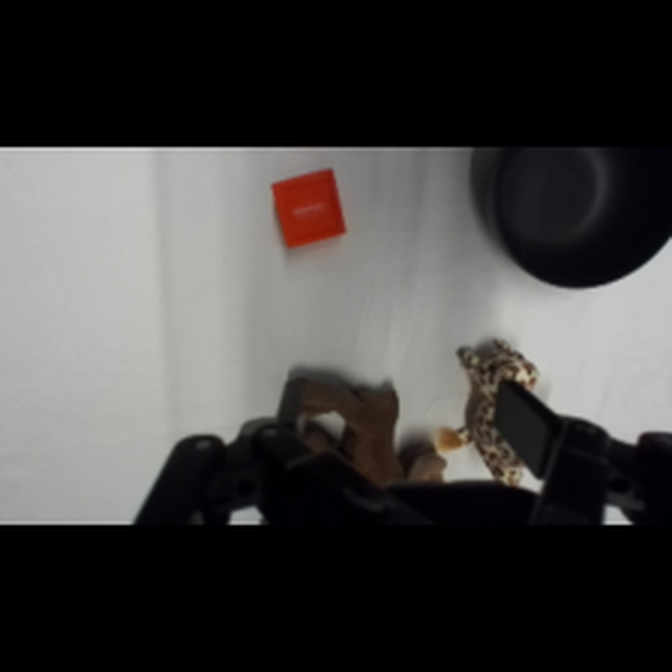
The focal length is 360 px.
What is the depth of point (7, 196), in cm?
35.5
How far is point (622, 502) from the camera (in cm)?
10.5
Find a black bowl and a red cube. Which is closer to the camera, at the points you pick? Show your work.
Black bowl: at (577, 211), depth ≈ 37.1 cm
Red cube: at (307, 208), depth ≈ 31.8 cm
Comparison: 31.8 < 37.1
Closer to the camera: red cube
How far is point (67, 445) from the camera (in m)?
0.427
